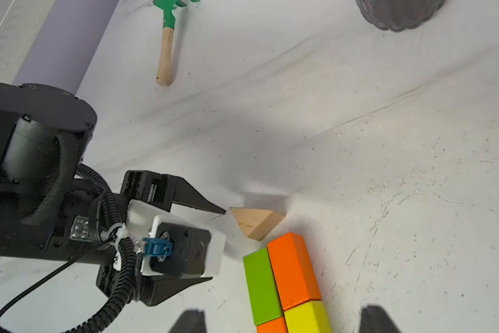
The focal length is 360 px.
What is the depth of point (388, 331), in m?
0.081
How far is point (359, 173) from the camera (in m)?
0.372
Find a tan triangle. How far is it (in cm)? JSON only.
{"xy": [258, 222], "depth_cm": 37.5}
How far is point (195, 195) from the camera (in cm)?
35.1
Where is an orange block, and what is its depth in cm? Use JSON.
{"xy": [290, 255], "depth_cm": 34.4}
